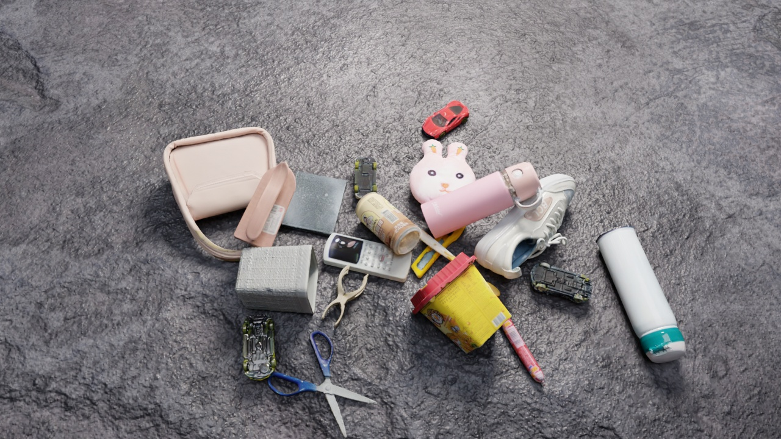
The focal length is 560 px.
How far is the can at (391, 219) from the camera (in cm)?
96.3
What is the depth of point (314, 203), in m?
1.004
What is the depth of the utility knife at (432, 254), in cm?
98.2
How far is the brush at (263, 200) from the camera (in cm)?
92.3
